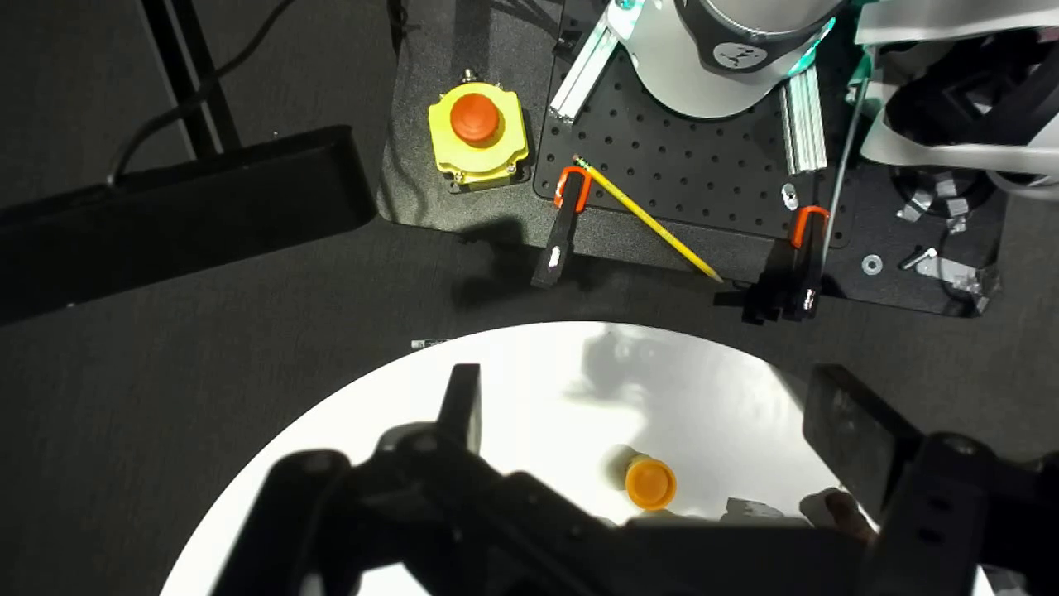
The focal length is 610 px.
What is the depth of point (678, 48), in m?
0.524
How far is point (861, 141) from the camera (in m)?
0.587
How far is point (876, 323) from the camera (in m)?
1.494
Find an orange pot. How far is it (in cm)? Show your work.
Pixel: (651, 483)
Edges: (625, 474), (674, 493)
Span in the image = sqrt((674 - 625)^2 + (493 - 474)^2) = 53 px
True span ≈ 5.2 cm
Depth = focal length * true span / span in the image = 610 * 5.2 / 53 = 59.8 cm
